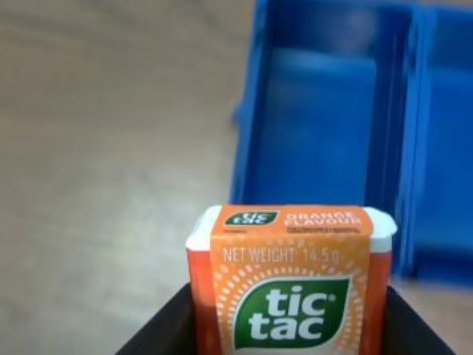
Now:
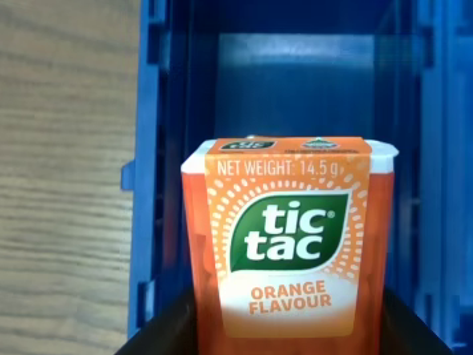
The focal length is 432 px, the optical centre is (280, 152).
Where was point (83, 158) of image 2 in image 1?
[171, 121]
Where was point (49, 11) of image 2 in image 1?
[158, 19]
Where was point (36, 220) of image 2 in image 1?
[133, 160]
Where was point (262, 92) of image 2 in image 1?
[300, 89]
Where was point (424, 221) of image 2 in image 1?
[403, 157]
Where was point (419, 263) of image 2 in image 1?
[398, 180]
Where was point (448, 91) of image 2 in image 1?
[421, 88]
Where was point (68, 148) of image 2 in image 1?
[162, 113]
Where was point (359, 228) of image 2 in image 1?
moved
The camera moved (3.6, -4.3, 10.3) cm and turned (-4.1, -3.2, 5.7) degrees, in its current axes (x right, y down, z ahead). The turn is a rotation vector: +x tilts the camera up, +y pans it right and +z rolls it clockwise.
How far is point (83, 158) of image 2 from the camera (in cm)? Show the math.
In image 1: (171, 121)
Lens distortion: small
With the camera's turn undone = (171, 121) rotated by (4.1, 3.2, -5.7) degrees = (192, 100)
Disparity in x = 192 - 83 = 109 px
Pixels from centre = 192 - 280 = -88 px
Depth = (focal length * move right - pixels from centre * move ahead) / disparity = (432 * 3.6 - (-88) * 10.3) / 109 = (1555.2 - (-906.4)) / 109 = 2461.6 / 109 = 22.6 cm
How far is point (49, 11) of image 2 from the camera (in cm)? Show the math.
In image 1: (158, 19)
Lens distortion: small
With the camera's turn undone = (158, 19) rotated by (4.1, 3.2, -5.7) degrees = (167, -1)
Disparity in x = 167 - 49 = 118 px
Pixels from centre = 167 - 280 = -113 px
Depth = (focal length * move right - pixels from centre * move ahead) / disparity = (432 * 3.6 - (-113) * 10.3) / 118 = (1555.2 - (-1163.9)) / 118 = 2719.1 / 118 = 23.0 cm
